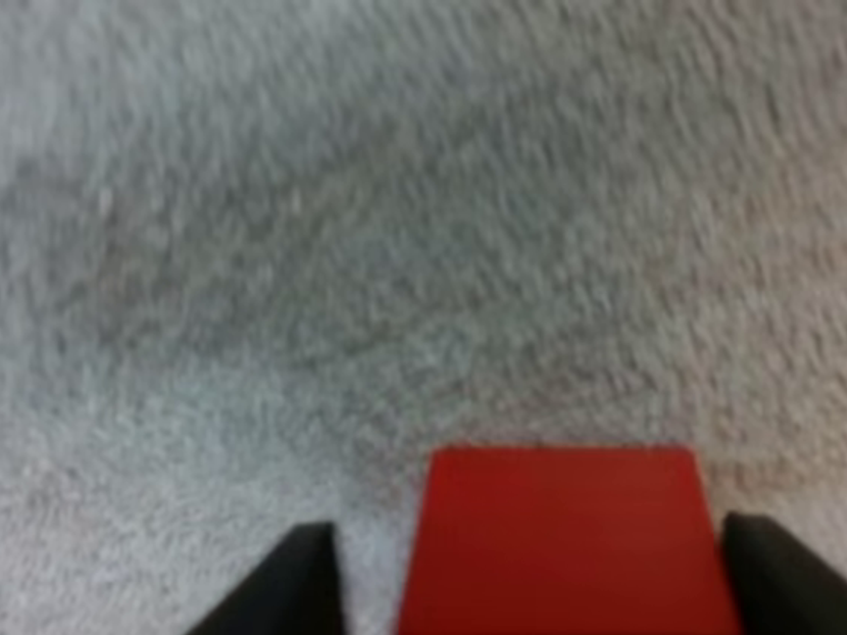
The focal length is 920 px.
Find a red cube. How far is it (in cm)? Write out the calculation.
Pixel: (567, 594)
Edges: (406, 587), (728, 587)
Size in pixels = 728 - 406 = 322 px
True size ≈ 3.8 cm
Depth = focal length × true size / size in pixels = 920 × 3.8 / 322 = 10.9 cm
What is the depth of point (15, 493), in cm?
14.4
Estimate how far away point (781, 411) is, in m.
0.14
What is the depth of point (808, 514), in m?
0.15
